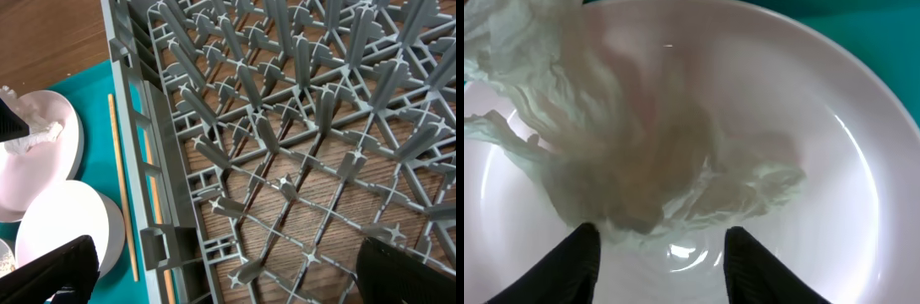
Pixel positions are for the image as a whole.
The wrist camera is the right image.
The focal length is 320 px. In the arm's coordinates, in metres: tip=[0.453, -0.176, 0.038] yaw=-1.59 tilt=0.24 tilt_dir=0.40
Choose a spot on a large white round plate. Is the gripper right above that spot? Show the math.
Large white round plate: pixel (862, 174)
Where the gripper would land: (660, 236)
Offset right in the picture ≈ 0.067 m
Offset up in the picture ≈ 0.014 m
Picture right, in the arm's axes = (cos(yaw), sin(yaw)) = (cos(-1.59), sin(-1.59)) = (-0.019, -1.000)
Picture up, in the arm's axes = (-sin(yaw), cos(yaw)) = (1.000, -0.019)
Move = offset right * picture right + offset up * picture up = 0.067 * (-0.019, -1.000) + 0.014 * (1.000, -0.019) = (0.013, -0.067) m
Goal = tip + move = (0.453, -0.176) + (0.013, -0.067) = (0.466, -0.243) m
Length of the move = sqrt(0.013^2 + (-0.067)^2) = 0.068 m
Lined up (within 0.02 m)? 0.068 >= 0.02, so no
